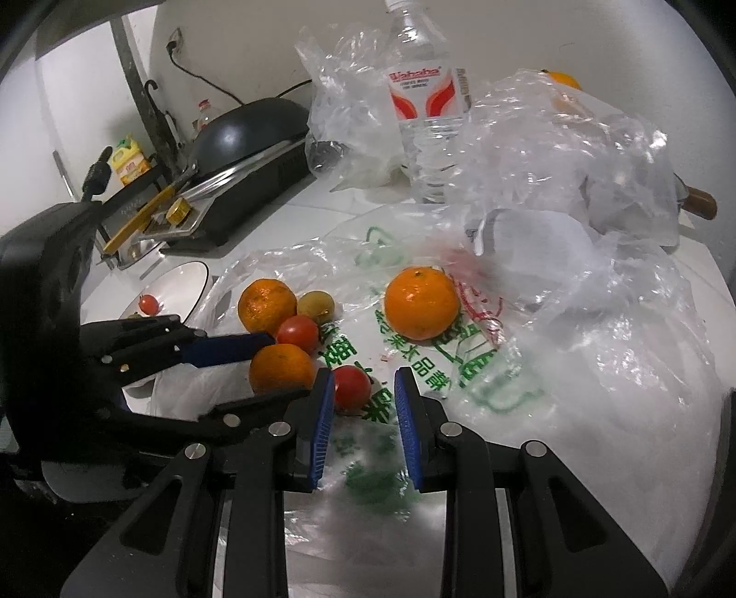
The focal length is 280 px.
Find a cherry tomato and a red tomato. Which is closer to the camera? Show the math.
Cherry tomato: at (149, 306), depth ≈ 27.8 cm
Red tomato: at (351, 381), depth ≈ 14.0 cm
Compare the depths: 14.0 < 27.8
Closer to the camera: red tomato
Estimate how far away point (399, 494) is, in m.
0.110
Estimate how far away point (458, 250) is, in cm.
14.2
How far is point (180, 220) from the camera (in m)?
0.321
